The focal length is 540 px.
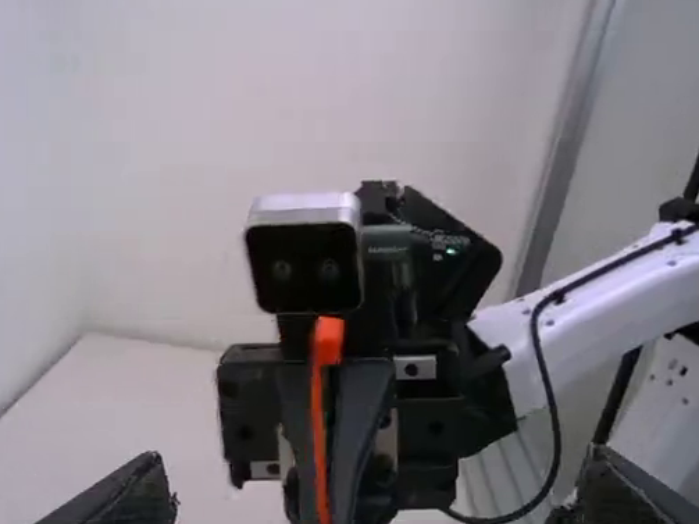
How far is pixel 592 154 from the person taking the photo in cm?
88.0

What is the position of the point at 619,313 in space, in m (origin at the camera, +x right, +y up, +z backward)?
(0.179, -0.034, -0.351)

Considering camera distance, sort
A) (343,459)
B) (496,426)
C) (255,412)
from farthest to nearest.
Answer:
(496,426) → (255,412) → (343,459)

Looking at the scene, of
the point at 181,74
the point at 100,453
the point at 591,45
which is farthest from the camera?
the point at 181,74

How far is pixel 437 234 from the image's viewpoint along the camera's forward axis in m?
0.28

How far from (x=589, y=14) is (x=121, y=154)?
0.78m

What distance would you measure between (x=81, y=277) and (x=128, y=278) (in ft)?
0.28

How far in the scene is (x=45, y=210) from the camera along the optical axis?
2.791ft

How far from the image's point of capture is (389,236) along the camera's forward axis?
215mm

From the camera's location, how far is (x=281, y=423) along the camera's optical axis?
22.5 cm

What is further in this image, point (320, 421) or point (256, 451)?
point (256, 451)

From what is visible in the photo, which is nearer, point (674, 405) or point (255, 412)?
point (255, 412)

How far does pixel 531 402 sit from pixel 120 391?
0.72 metres

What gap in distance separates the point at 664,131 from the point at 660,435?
0.62 meters

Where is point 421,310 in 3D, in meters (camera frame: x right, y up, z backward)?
(0.039, -0.026, -0.290)

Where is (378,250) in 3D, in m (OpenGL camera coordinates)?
(0.011, 0.004, -0.211)

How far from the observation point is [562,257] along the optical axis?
3.059 ft

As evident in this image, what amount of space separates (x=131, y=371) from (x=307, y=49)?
60.4 cm

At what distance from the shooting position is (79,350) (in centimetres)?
95.7

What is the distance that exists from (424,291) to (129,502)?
21.9cm

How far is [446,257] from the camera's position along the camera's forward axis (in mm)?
285

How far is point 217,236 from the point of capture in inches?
38.02
